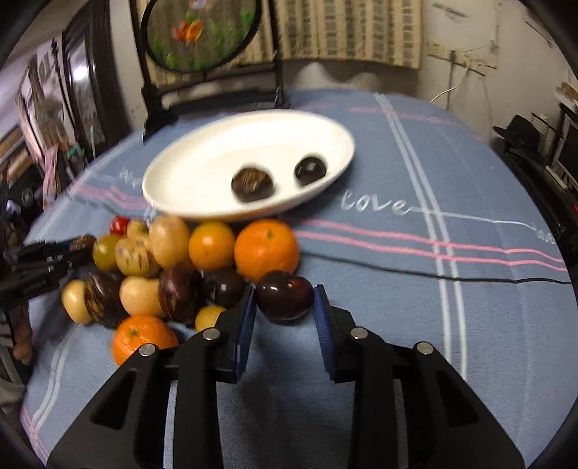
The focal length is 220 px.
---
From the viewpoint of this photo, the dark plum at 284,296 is 11.3 cm away.
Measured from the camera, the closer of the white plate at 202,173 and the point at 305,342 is the point at 305,342.
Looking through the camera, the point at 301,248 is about 17.3 cm away.
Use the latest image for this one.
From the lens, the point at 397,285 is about 13.7 cm away.
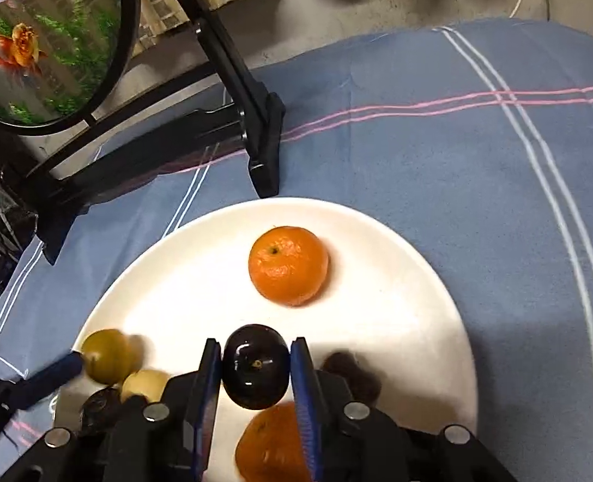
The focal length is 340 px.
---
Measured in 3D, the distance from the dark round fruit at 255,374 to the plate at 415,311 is 8.0 cm.
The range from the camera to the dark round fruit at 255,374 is 10.9 cm.
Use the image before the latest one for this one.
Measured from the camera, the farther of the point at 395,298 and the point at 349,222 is the point at 349,222.
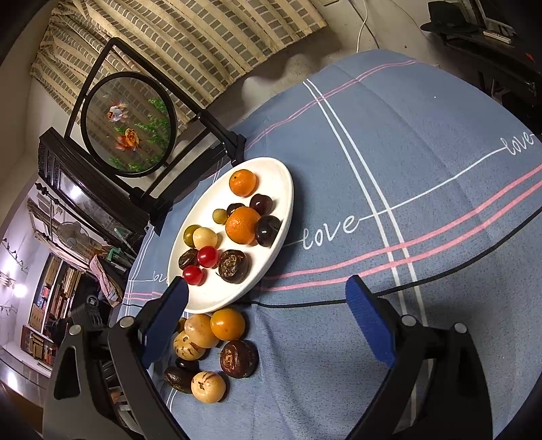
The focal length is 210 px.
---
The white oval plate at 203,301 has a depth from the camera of 25.4 cm.
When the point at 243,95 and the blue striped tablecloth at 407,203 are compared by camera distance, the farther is the point at 243,95.
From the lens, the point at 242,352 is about 16.8 cm away.
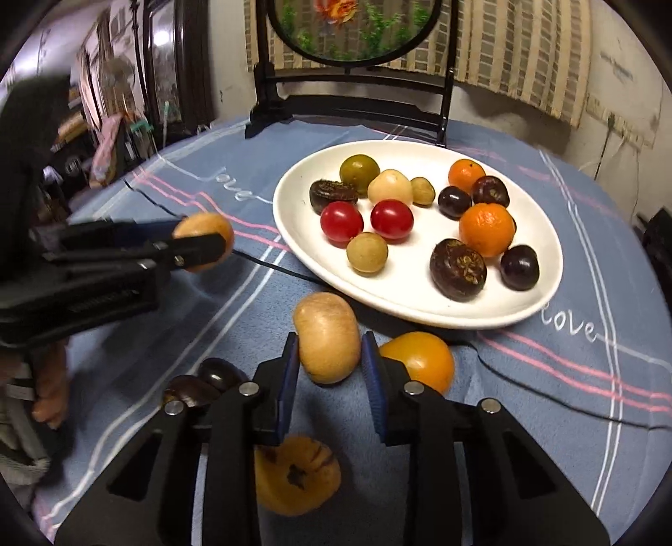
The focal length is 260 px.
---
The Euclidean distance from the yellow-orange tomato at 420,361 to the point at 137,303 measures 12.1 cm.
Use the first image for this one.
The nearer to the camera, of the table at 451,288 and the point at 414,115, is the table at 451,288.
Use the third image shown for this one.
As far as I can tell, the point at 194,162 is 48.9 cm from the camera.
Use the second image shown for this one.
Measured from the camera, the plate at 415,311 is 14.7 cm away.
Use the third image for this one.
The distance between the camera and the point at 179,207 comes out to 55.0 cm.
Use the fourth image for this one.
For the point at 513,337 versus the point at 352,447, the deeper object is the point at 513,337.
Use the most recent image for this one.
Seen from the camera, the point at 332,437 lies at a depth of 11.2 cm.
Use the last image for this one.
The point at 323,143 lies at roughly 34.7 cm from the camera.
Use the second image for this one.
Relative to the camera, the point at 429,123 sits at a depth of 23.7 cm.
